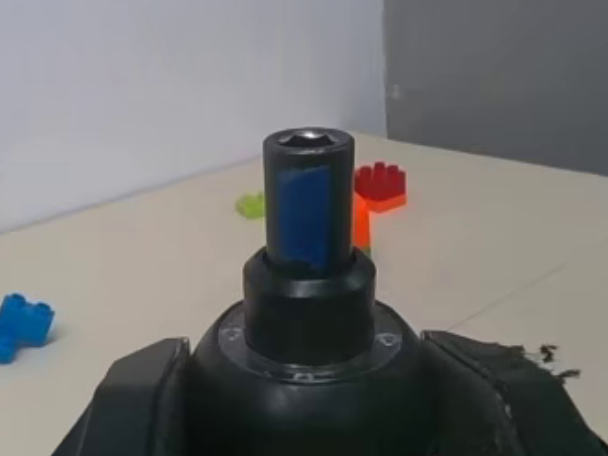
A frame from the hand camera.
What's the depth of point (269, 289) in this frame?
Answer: Around 0.084m.
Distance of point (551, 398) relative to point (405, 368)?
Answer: Around 0.018m.
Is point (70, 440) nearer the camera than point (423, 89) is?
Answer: Yes.
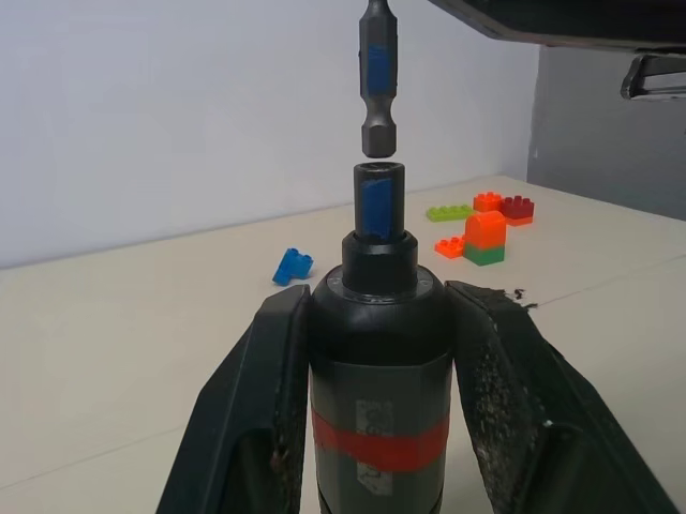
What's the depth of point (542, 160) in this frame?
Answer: Around 0.812m.
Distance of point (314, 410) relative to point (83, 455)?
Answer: Around 0.223m.
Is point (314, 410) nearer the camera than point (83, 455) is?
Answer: Yes.
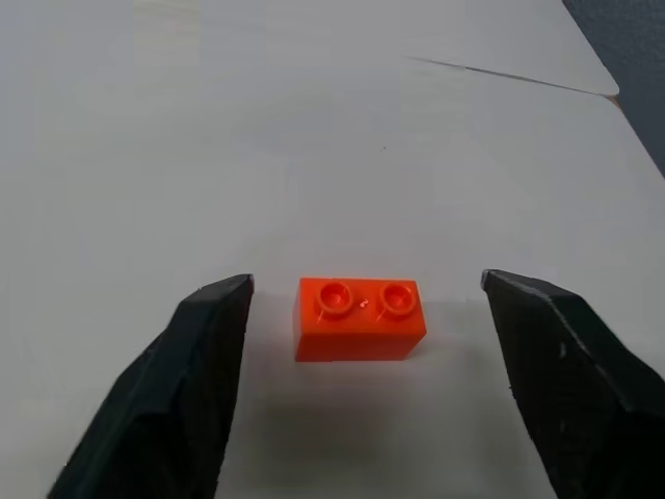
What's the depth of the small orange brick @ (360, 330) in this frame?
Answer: Around 0.105m.
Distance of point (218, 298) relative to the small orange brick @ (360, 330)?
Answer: Around 0.041m.
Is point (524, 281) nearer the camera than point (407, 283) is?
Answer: Yes.
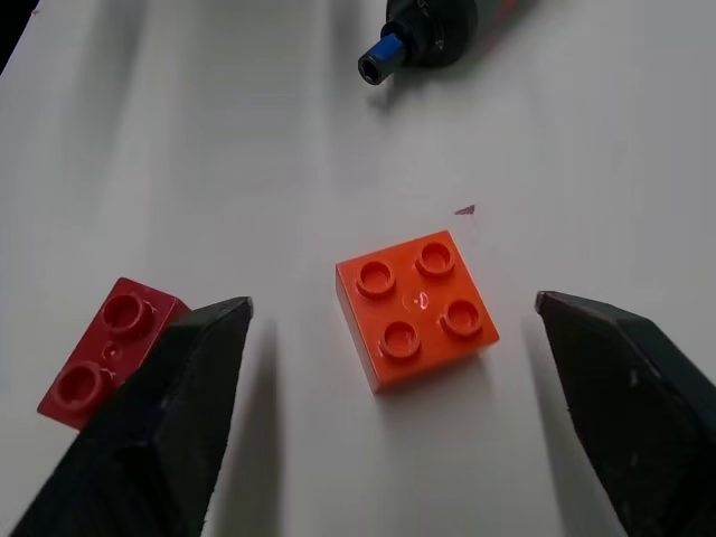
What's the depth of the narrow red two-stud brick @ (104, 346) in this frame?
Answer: Around 0.096m.
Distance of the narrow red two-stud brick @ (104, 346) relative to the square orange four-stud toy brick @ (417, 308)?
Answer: Around 0.071m.
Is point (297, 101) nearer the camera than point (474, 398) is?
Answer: No.
